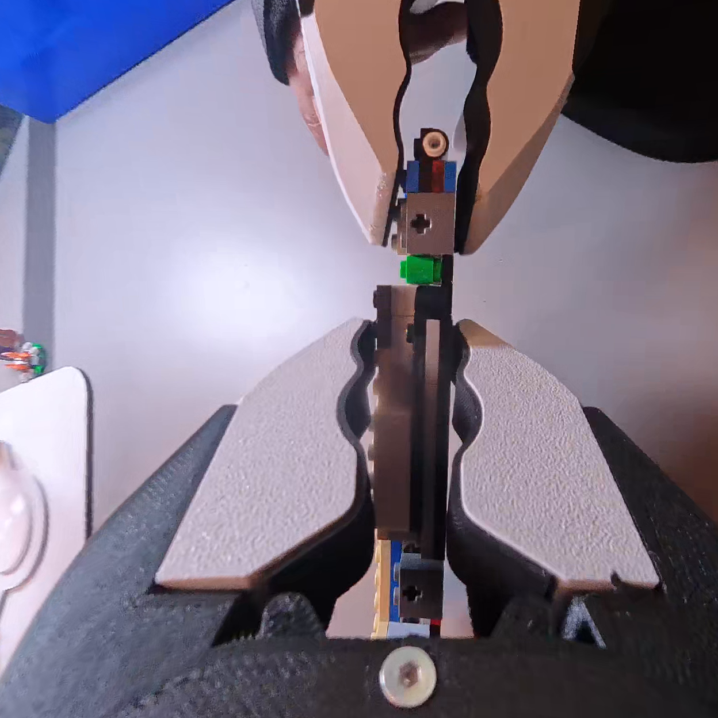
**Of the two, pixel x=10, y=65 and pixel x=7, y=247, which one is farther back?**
pixel x=7, y=247

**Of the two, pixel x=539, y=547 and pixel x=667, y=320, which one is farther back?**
pixel x=667, y=320

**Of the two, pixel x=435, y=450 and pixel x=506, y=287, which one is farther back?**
pixel x=506, y=287

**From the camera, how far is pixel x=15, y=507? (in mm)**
380

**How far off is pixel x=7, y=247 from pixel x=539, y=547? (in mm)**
560

